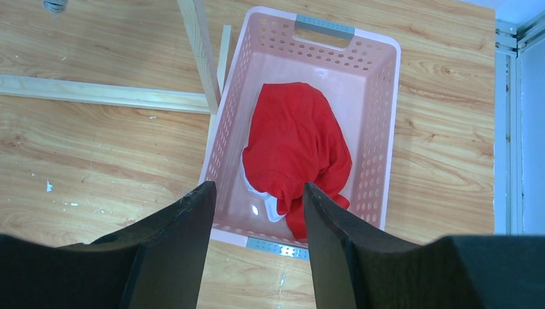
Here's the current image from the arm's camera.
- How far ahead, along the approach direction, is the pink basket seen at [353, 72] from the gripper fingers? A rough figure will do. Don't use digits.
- thirty centimetres
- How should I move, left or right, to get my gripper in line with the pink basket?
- right
